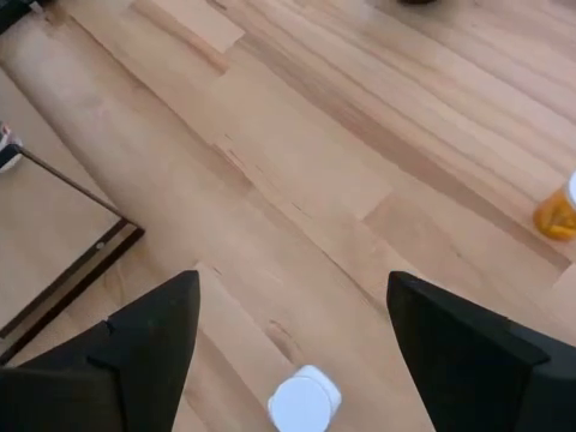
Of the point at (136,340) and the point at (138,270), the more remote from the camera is the point at (138,270).
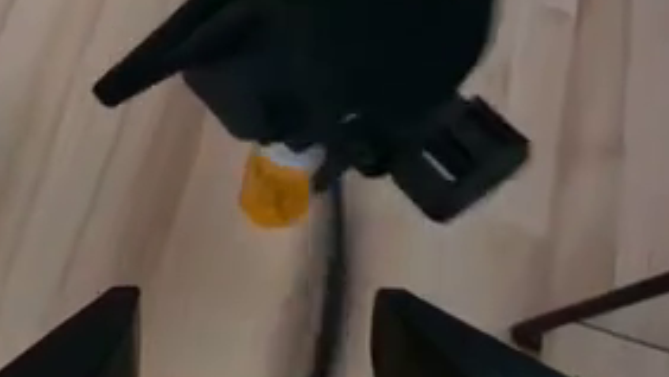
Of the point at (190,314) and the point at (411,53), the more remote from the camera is the point at (190,314).
